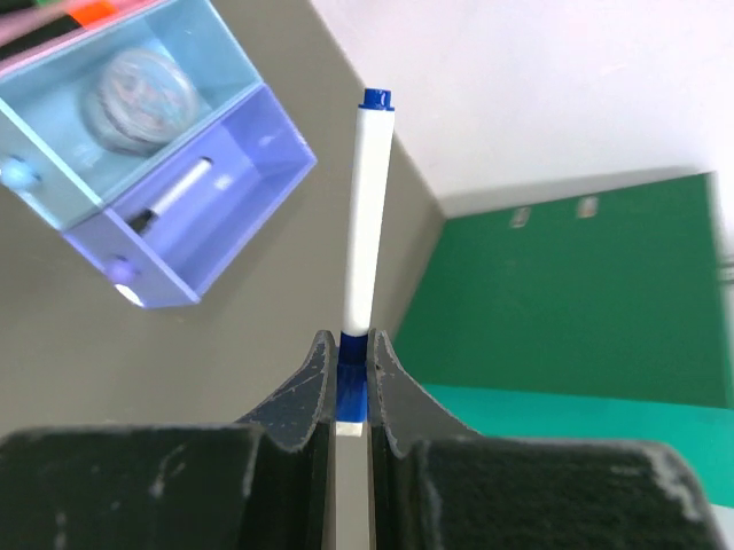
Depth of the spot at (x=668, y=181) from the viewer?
It's 19.1 inches away.
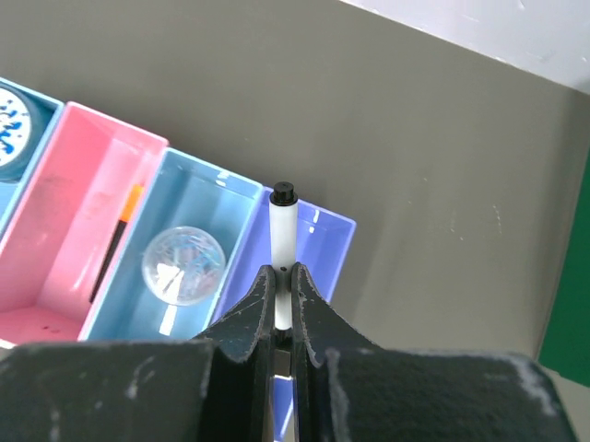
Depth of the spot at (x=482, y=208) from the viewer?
It's 14.0 inches away.
